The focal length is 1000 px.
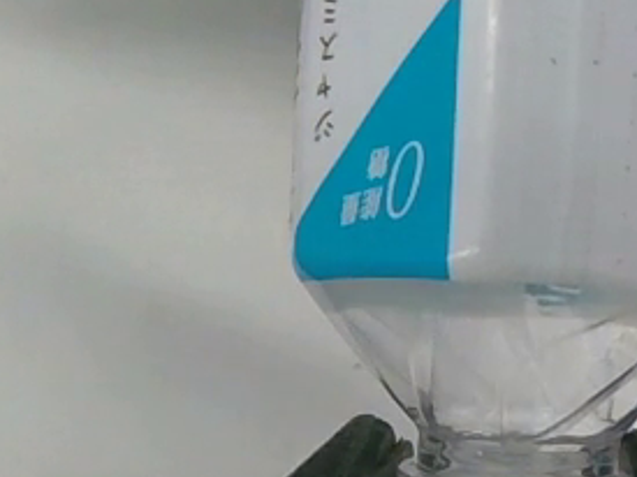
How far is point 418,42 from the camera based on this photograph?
10.4 cm

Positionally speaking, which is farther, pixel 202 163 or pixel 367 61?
pixel 202 163

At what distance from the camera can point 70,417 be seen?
454 mm

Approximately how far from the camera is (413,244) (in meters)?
0.102

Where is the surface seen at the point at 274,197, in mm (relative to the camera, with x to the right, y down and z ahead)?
(-16, -16, 421)

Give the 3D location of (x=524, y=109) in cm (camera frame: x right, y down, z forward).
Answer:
(2.1, -1.3, 9.9)

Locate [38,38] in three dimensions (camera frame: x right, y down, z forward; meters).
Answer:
(-0.134, -0.098, 0.542)

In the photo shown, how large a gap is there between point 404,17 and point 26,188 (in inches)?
17.04

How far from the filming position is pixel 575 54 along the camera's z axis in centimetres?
9.9

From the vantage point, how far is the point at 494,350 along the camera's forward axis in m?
0.108

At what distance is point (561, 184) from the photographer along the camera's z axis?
0.323 feet

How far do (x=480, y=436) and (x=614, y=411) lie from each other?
0.054ft

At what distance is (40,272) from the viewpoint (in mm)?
491

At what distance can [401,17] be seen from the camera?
4.15 inches

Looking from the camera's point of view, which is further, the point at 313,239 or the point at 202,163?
the point at 202,163

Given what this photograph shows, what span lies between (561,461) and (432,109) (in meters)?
0.045

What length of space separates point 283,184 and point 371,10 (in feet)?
1.025

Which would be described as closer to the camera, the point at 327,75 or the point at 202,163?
the point at 327,75

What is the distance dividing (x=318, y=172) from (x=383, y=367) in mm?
25

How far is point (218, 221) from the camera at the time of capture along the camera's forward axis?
436 mm
